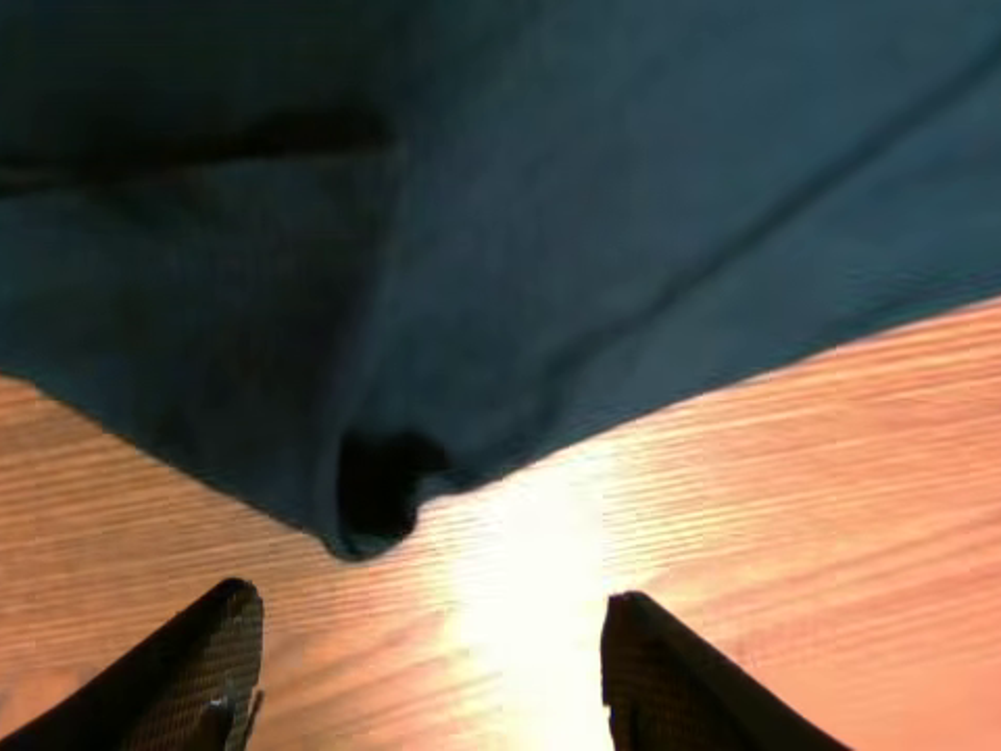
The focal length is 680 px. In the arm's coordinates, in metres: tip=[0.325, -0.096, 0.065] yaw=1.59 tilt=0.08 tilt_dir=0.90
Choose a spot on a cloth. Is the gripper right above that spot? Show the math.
Cloth: at (363, 238)
Where the gripper would land: (415, 364)
Gap right in the picture ≈ -0.010 m
Gap up in the picture ≈ 0.031 m
Picture right, in the arm's axes = (cos(yaw), sin(yaw)) = (cos(1.59), sin(1.59)) = (-0.019, 1.000)
Picture up, in the arm's axes = (-sin(yaw), cos(yaw)) = (-1.000, -0.019)
Move = gap right × picture right + gap up × picture up = -0.010 × (-0.019, 1.000) + 0.031 × (-1.000, -0.019) = (-0.031, -0.011) m
Goal = tip + move = (0.325, -0.096) + (-0.031, -0.011) = (0.294, -0.107) m
Length of the move = √((-0.031)² + (-0.011)²) = 0.033 m
Lined up (within 0.02 m)? 0.033 ≥ 0.02, so no
